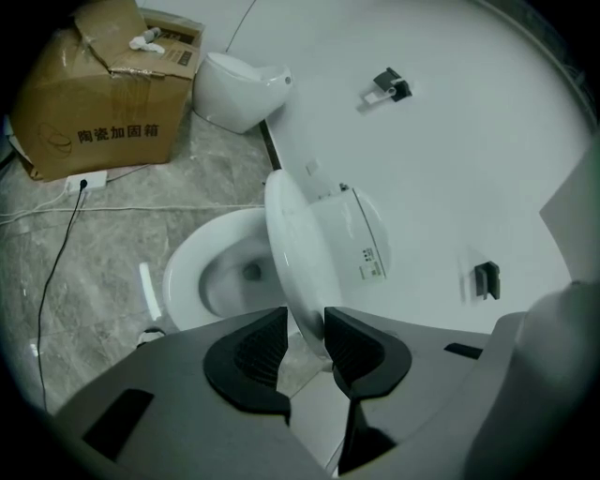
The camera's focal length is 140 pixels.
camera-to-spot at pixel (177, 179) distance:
56 cm
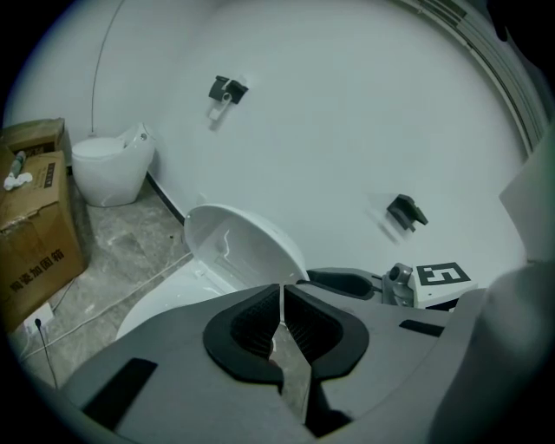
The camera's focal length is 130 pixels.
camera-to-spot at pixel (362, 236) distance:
60 cm
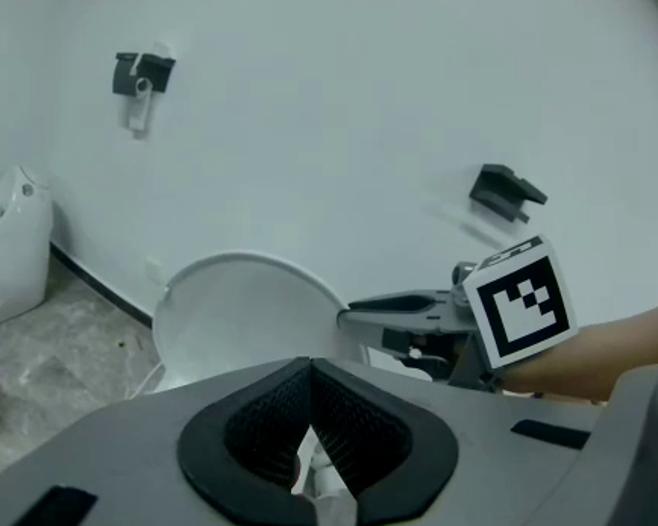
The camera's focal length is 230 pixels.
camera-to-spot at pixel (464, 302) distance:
17 cm
